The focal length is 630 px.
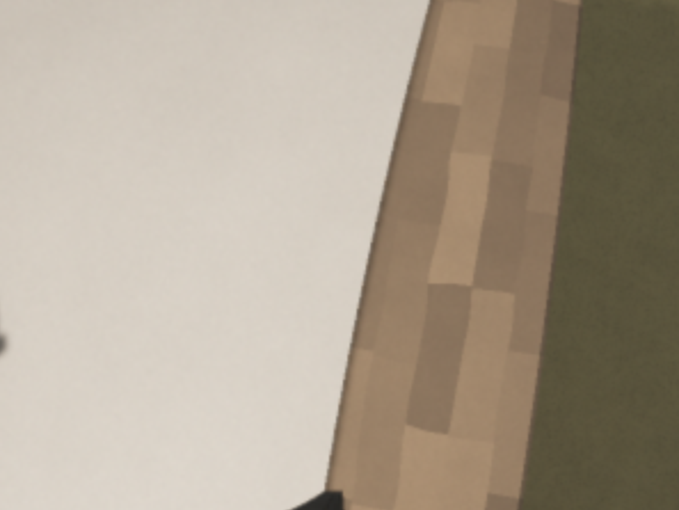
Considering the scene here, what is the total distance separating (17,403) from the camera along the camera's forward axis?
0.863 ft

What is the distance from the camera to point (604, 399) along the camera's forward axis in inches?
36.71

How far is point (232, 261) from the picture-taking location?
0.260 meters

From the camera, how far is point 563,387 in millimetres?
951

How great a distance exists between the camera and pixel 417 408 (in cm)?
23.3

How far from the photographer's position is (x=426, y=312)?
0.795 ft

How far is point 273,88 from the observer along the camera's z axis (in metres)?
0.281

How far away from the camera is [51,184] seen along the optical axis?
0.954 feet

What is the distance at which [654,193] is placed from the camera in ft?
3.321
